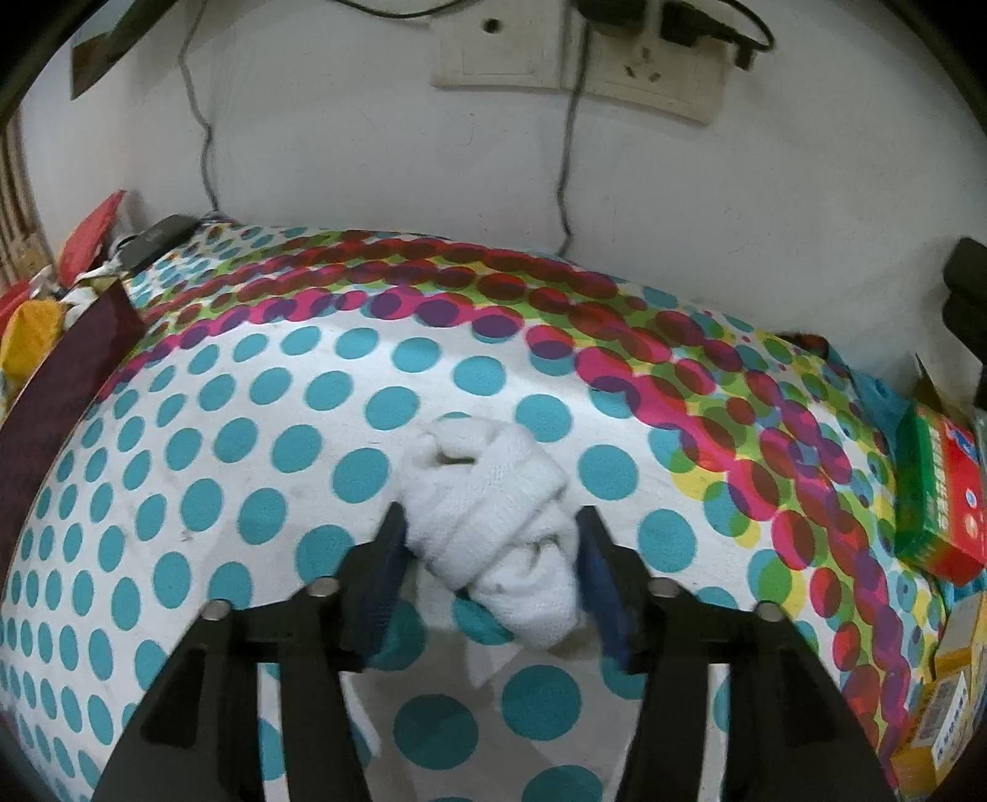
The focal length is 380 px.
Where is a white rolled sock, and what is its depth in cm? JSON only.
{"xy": [493, 524], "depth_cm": 9.2}
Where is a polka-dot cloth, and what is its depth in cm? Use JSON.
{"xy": [245, 433], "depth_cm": 14.5}
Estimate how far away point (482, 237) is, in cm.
25.0
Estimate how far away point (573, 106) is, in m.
0.16
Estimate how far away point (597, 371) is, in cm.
17.0
